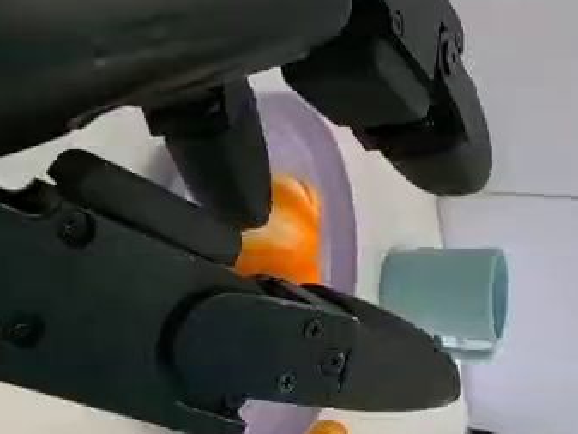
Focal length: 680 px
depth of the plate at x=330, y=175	43.0 centimetres.
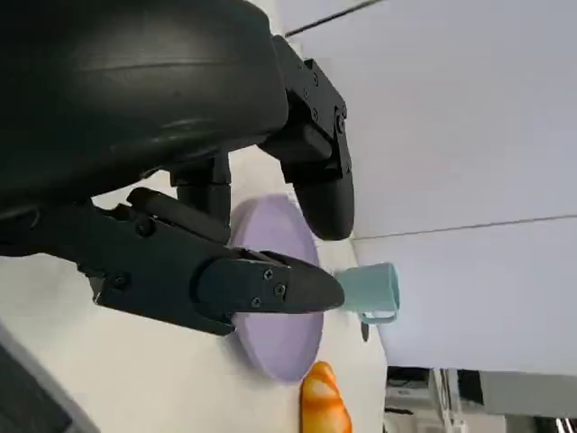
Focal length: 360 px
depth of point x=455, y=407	147.3 centimetres.
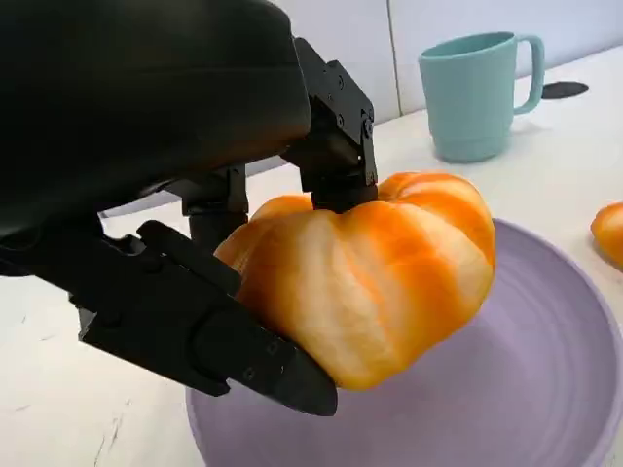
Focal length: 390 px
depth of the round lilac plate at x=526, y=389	16.7 centimetres.
